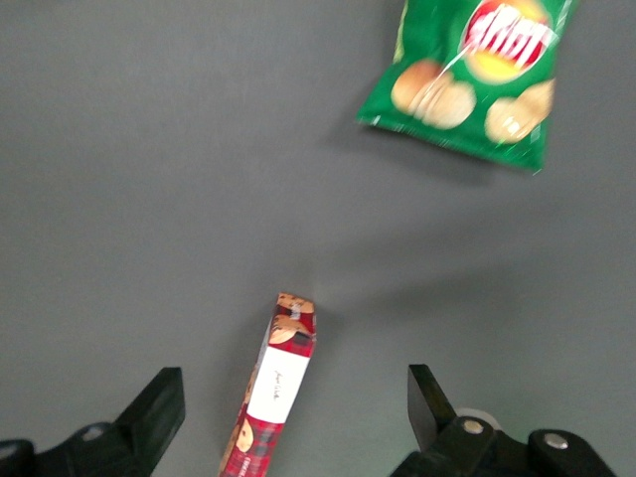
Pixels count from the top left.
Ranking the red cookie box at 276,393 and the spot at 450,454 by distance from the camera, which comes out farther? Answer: red cookie box at 276,393
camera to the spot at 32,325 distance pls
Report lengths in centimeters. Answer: 42.9
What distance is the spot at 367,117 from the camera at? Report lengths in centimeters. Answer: 33.6
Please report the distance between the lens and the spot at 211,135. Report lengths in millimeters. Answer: 382
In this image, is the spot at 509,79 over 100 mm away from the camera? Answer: yep
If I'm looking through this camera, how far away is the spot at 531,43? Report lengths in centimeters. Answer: 28.9
